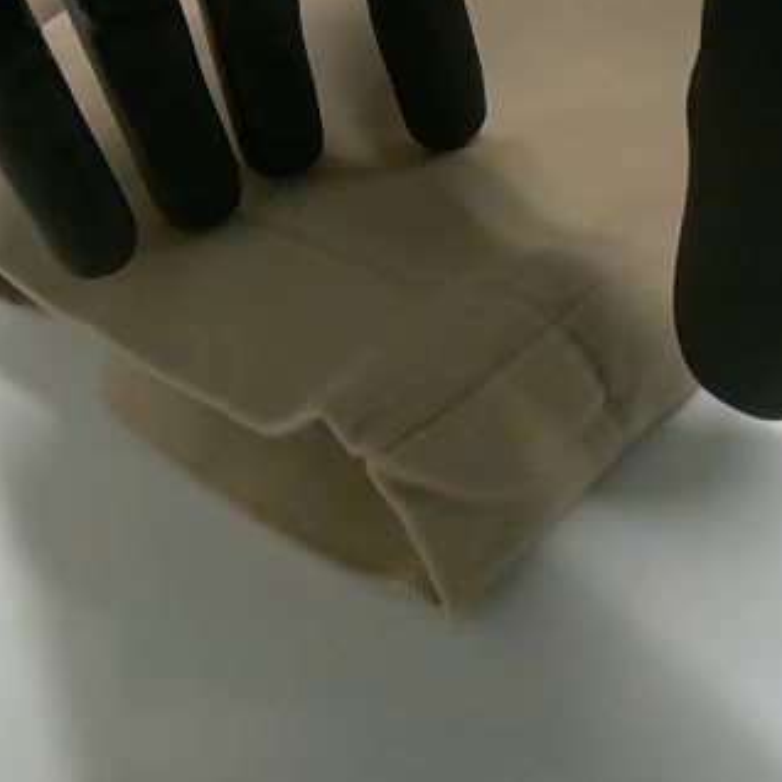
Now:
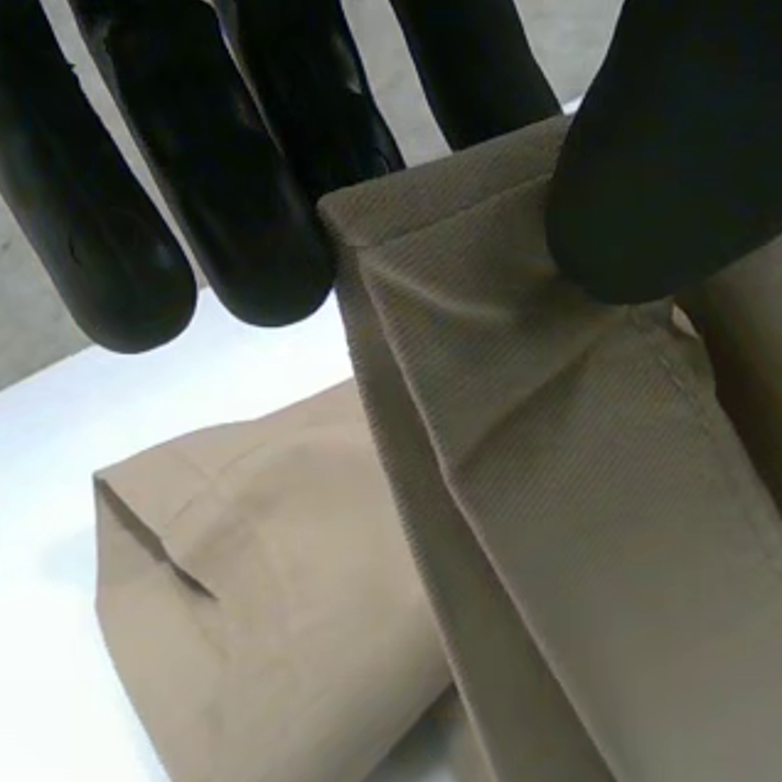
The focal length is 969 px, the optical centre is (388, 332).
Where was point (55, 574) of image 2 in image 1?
out of view
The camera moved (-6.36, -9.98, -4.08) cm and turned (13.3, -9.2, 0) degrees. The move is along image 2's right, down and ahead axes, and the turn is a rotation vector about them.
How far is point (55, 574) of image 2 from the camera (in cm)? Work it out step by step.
Match in image 1: out of view, so can't triangulate
Depth ≈ 45.9 cm
